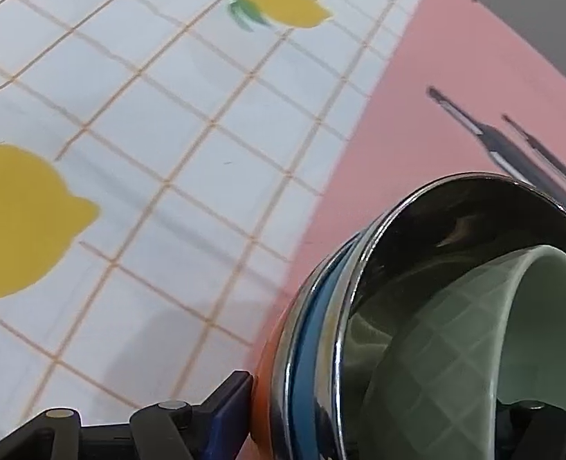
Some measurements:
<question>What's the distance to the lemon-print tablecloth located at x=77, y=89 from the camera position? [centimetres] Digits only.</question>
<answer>23.6</answer>
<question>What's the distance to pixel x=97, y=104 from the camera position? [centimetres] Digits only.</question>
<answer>23.7</answer>
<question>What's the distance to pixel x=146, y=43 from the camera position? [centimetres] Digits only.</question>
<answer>26.7</answer>
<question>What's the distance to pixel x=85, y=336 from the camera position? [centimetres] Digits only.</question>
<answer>19.2</answer>
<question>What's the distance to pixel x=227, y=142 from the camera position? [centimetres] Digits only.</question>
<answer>26.3</answer>
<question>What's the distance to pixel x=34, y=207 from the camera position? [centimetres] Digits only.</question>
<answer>20.3</answer>
